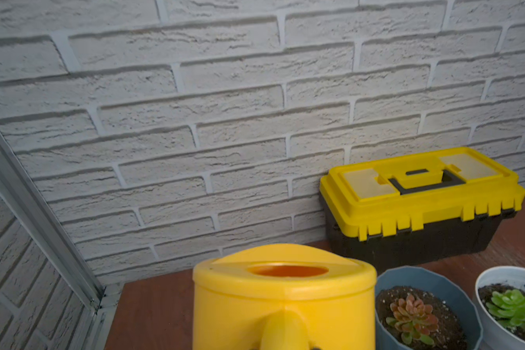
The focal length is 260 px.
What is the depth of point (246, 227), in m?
0.63
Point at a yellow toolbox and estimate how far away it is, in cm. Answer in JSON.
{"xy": [420, 208], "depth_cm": 48.1}
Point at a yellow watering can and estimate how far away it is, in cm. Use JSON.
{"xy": [284, 322], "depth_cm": 7.4}
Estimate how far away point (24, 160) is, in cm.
43.6
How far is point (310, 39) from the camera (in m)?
0.47
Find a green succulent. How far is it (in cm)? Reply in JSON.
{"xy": [514, 307], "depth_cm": 36.6}
